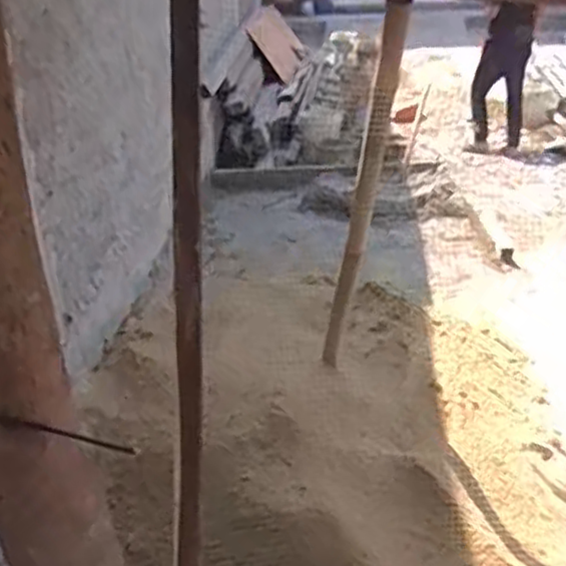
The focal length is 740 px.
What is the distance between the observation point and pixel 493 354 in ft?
9.19

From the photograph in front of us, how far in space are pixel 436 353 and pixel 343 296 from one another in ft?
1.49

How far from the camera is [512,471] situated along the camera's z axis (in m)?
2.12

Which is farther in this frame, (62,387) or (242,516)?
(242,516)

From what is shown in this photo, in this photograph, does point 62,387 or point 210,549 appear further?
point 210,549

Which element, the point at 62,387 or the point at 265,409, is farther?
the point at 265,409

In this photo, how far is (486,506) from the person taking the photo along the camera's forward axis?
1.94 meters

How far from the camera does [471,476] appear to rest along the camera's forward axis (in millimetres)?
2005

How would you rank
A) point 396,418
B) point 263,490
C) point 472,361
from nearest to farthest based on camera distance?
point 263,490
point 396,418
point 472,361

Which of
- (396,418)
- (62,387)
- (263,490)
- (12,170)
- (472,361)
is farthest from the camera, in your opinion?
(472,361)

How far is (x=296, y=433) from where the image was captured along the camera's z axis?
1910 mm

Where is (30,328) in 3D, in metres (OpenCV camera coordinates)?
(-0.380, 0.068, 1.122)

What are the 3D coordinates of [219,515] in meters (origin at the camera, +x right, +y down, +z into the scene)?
(-0.154, 0.566, 1.784)

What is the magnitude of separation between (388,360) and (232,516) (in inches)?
36.10

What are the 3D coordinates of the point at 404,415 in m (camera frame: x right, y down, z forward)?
(0.359, 0.392, 2.173)

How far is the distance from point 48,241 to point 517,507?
1596mm

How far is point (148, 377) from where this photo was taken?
8.017ft

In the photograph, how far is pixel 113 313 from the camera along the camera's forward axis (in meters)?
2.82

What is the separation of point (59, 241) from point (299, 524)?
4.039 ft

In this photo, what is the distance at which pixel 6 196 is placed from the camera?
104.3 centimetres

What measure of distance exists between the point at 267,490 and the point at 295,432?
0.17 metres

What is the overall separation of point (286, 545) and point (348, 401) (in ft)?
1.81

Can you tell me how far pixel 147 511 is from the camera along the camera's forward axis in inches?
76.14
